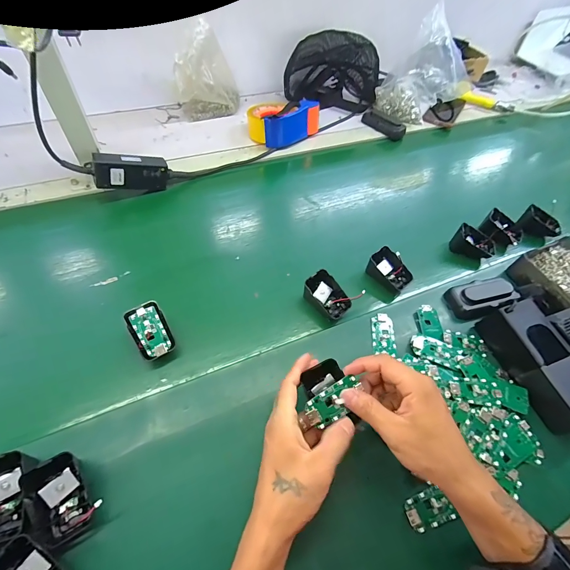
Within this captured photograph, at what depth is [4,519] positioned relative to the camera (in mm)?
284

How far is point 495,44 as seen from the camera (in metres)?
1.10

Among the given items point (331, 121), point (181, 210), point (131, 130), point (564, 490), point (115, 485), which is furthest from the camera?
point (331, 121)

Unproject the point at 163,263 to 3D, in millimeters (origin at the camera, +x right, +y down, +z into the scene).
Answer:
(-238, -42, 622)

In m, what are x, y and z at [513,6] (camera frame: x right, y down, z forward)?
(0.736, -0.896, 1.021)

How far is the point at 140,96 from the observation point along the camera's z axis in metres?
0.74

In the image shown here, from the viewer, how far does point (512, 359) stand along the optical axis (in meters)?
0.43

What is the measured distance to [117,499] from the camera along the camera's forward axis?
1.005 feet

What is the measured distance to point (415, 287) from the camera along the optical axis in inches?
20.11

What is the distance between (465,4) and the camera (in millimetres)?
1087

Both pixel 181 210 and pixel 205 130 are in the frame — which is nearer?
pixel 181 210

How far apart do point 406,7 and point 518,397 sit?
1.37 metres

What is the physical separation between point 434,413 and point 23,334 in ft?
1.75

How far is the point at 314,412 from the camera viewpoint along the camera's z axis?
1.026 ft

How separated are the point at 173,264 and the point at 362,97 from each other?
66.8cm

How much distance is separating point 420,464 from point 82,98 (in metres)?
0.90

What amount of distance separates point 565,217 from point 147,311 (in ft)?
2.93

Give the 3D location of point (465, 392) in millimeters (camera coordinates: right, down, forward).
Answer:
(220, 131, 385)

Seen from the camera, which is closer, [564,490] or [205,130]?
[564,490]

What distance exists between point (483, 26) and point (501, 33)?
0.216 feet

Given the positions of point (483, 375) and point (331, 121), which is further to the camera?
point (331, 121)

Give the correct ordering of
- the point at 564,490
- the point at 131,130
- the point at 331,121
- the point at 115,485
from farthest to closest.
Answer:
the point at 331,121, the point at 131,130, the point at 564,490, the point at 115,485

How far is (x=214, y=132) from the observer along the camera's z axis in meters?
0.72
